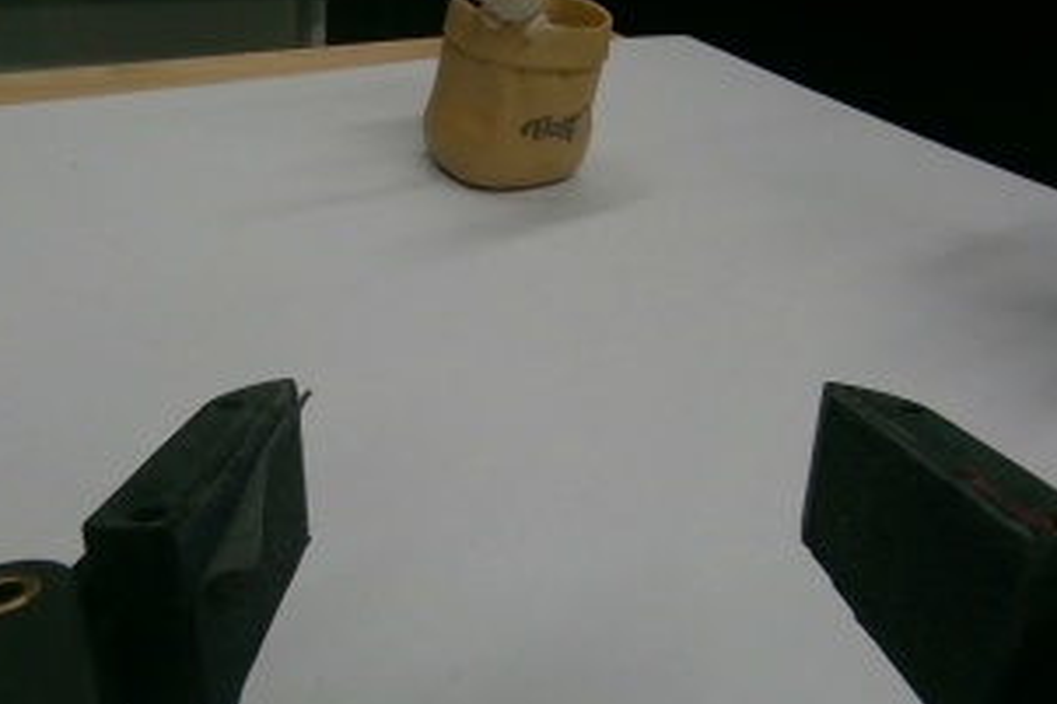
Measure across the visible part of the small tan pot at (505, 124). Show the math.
Actual span ~ 7.2 cm
Opposite edges: (440, 72), (588, 103)
Apparent span = sqrt((588 - 440)**2 + (103 - 72)**2) = 151 px
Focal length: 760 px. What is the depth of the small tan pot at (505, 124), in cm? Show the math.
Depth = focal length * actual span / apparent span = 760 * 7.2 / 151 = 36.2 cm
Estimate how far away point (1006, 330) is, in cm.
35.3
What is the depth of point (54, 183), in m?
0.33
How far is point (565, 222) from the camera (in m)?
0.37
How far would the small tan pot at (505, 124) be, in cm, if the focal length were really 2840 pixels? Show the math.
Depth = focal length * actual span / apparent span = 2840 * 7.2 / 151 = 135.4 cm
